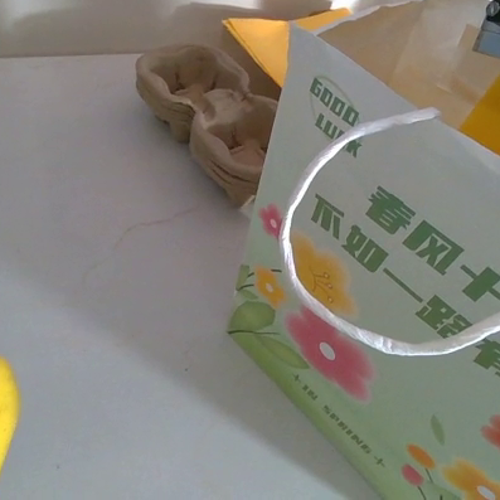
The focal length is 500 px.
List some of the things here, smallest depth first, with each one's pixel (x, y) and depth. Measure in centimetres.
- cardboard cup holder: [204, 97], 48.6 cm
- yellow envelope: [265, 40], 60.5 cm

